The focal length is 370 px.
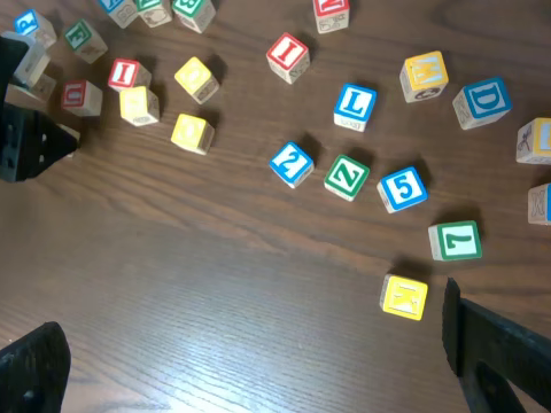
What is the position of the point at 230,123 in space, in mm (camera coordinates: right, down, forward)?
(-48, -87, 387)

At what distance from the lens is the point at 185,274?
14.84 inches

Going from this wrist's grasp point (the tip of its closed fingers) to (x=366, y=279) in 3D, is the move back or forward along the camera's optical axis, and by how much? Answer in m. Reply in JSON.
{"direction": "forward", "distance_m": 0.255}

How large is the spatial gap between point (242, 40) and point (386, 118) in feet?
0.56

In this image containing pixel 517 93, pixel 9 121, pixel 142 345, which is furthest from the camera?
pixel 142 345

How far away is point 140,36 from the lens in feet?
1.36

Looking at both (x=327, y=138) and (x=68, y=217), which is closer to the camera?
(x=327, y=138)

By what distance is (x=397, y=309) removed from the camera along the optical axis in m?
0.31

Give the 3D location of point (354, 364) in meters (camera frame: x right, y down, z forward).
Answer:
(0.070, 0.143, 0.344)

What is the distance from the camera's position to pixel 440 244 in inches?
12.49

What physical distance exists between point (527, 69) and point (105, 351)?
49.2cm

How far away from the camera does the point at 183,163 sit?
0.39m

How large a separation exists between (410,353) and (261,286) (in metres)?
0.14

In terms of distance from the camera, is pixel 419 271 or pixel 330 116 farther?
pixel 330 116

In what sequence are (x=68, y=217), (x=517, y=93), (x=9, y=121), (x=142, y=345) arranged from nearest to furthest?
(x=9, y=121) < (x=517, y=93) < (x=142, y=345) < (x=68, y=217)

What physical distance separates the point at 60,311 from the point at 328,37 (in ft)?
1.35

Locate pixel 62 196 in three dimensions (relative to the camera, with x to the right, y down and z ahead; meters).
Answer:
(-0.246, -0.011, 0.409)

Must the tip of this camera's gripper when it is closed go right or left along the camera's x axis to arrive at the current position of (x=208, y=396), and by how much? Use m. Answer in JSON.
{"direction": "left", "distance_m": 0.057}

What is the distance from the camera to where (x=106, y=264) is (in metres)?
0.39

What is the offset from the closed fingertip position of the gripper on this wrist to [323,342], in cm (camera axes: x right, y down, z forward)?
(5.2, 9.2, 25.5)

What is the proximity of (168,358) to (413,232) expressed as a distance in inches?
10.59

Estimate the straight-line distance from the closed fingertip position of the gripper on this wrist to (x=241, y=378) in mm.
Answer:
294

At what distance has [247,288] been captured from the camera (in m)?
0.37

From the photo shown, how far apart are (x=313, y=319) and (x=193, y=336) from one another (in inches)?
4.79

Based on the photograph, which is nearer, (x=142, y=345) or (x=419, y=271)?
(x=419, y=271)

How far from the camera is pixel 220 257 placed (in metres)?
0.37

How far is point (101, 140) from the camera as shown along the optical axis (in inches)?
16.11
